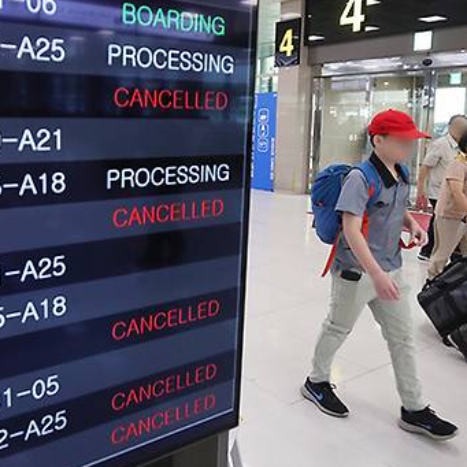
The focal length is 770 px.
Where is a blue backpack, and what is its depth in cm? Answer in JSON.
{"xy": [330, 197], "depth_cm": 257.1}
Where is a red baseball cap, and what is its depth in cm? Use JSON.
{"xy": [395, 125], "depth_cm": 243.8}
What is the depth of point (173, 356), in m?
1.39
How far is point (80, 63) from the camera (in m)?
1.23
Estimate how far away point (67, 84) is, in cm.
122.7
